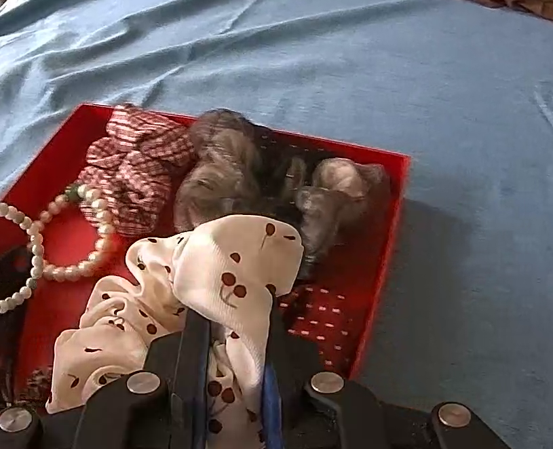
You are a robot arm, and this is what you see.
Can you see whether the red tray at pixel 392,211 or the spot at pixel 106,156 is farther from the camera? Format: JSON

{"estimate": "spot at pixel 106,156"}

Can you see whether the blue-sheeted bed at pixel 538,198 or the white cherry-print scrunchie at pixel 212,281 is farther from the camera? Format: JSON

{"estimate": "blue-sheeted bed"}

Can you see whether the spot at pixel 167,365 or the spot at pixel 539,41 is farther from the camera? Format: JSON

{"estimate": "spot at pixel 539,41"}

